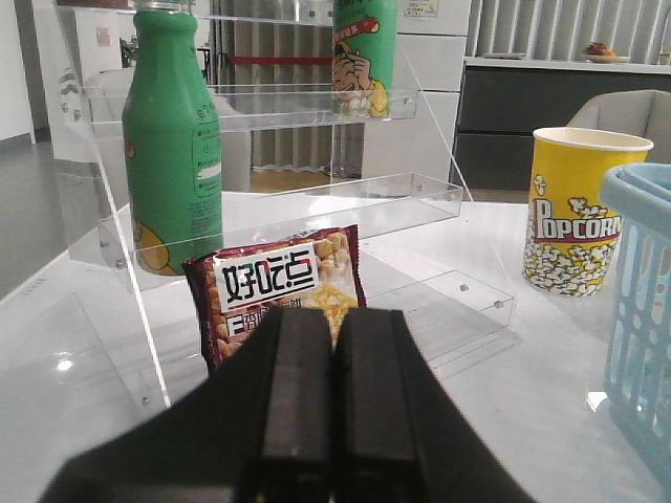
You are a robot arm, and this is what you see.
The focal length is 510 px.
### In three-dimensional space, how far apart are the surface at (x=348, y=322) and the surface at (x=207, y=434) in cm? A rough figure will do. Spell it out.
four centimetres

### Could you estimate how far the surface at (x=207, y=434) is from the camera in cm? A rough figure will do. Spell it out.
seven centimetres

### How far apart are the surface at (x=216, y=260) and the surface at (x=53, y=455) in real space, point to point in cm? A rough figure will do. Spell it out.
seventeen centimetres

### Along the viewing direction, how far away is the surface at (x=216, y=260) in cm? A rough figure will do. Spell it out.
thirty-four centimetres

### Distance of the surface at (x=348, y=322) from camera < 5.7 centimetres? Reply YES or NO.
NO

### Let me check the distance from the surface at (x=193, y=39) to the surface at (x=223, y=293). (Unit: cm) A rough figure will do. Spell it out.
seventeen centimetres

### What's the z-distance of the surface at (x=193, y=39) from the camera in cm? A rough figure will do. Spell it out.
thirty-five centimetres

### Please tell me the depth of the surface at (x=223, y=293) as seen from the camera. (Unit: cm) A rough figure will do. Spell it out.
thirty-four centimetres

